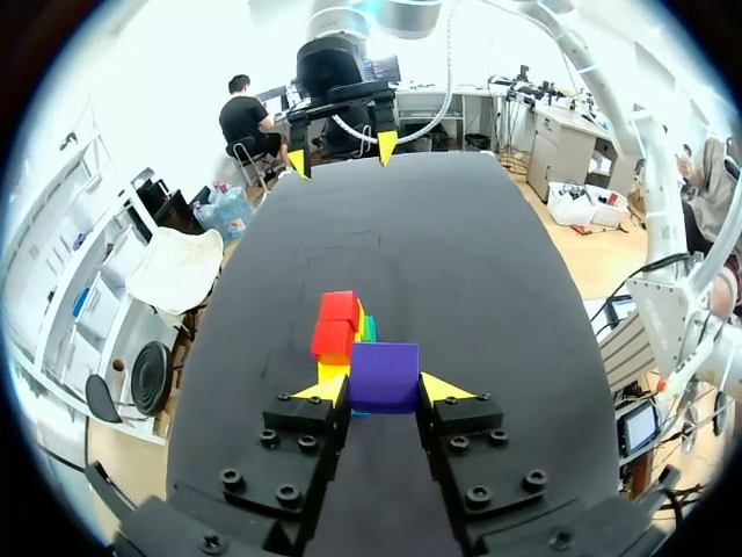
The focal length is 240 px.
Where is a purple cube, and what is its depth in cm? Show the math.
Pixel: (383, 374)
Opposite edges: (349, 378), (419, 378)
Apparent span = 419 - 349 = 70 px
True span ≈ 3.1 cm
Depth = focal length * true span / apparent span = 240 * 3.1 / 70 = 10.6 cm
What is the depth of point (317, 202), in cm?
55.8
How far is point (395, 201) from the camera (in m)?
0.51
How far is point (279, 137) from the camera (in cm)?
196.2
